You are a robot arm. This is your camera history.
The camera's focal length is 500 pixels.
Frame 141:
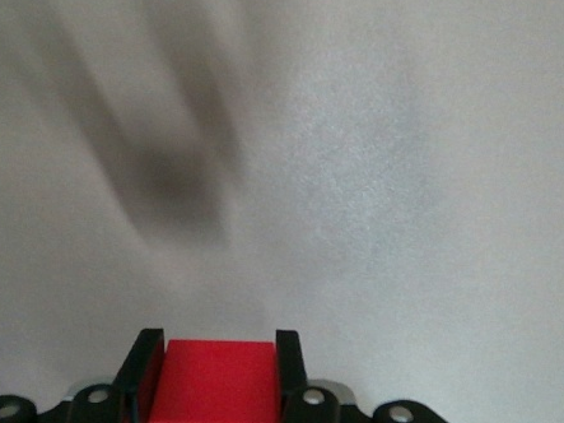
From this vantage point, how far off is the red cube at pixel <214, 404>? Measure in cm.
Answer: Approximately 12.4 centimeters
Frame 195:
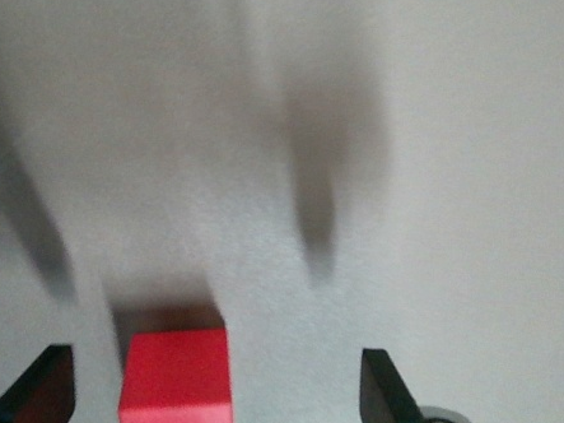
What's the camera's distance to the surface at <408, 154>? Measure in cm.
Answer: Approximately 15.8 centimeters
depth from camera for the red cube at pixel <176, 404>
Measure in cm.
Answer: Approximately 14.3 centimeters
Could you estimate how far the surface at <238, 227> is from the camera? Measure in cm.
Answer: Approximately 16.4 centimeters
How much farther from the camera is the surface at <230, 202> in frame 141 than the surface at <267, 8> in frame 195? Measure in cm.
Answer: 4.8 centimeters
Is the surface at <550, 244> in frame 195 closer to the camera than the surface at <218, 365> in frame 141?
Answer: Nope
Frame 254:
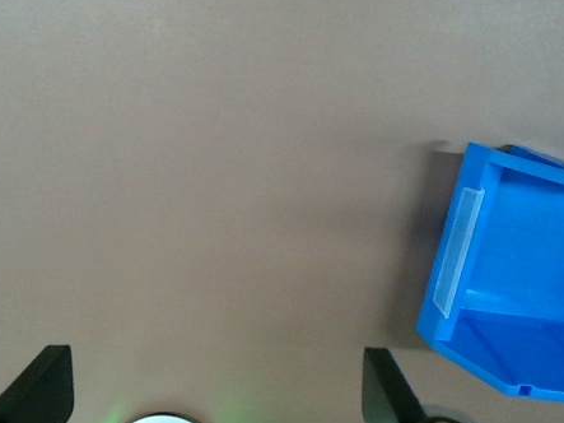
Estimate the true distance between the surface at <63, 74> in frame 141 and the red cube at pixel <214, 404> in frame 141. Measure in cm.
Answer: Approximately 11.0 centimeters
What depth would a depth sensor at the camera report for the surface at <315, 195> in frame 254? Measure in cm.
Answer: Approximately 59.1 centimeters
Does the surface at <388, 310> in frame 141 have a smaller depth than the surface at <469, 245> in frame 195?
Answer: Nope
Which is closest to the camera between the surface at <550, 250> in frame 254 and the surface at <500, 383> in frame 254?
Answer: The surface at <500, 383> in frame 254
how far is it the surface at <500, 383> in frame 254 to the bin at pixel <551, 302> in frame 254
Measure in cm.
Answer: Approximately 18.1 centimeters
